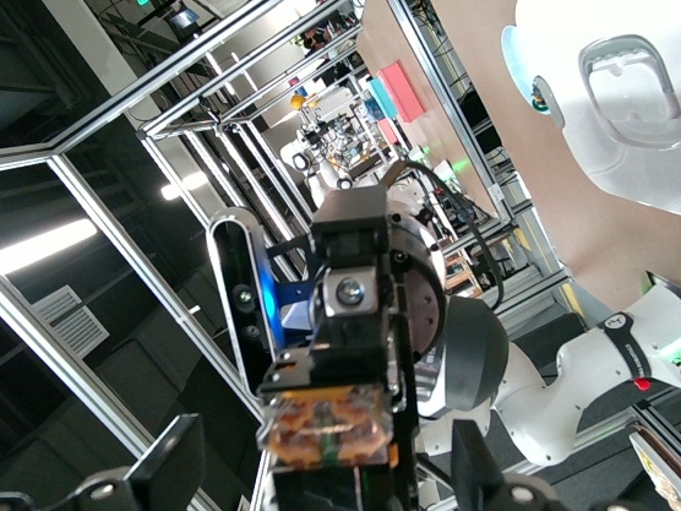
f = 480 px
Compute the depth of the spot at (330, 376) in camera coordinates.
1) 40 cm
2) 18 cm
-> 2
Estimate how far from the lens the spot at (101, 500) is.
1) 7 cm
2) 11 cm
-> 2
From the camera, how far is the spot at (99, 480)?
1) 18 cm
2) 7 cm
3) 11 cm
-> 3
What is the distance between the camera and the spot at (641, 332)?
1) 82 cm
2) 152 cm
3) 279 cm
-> 1
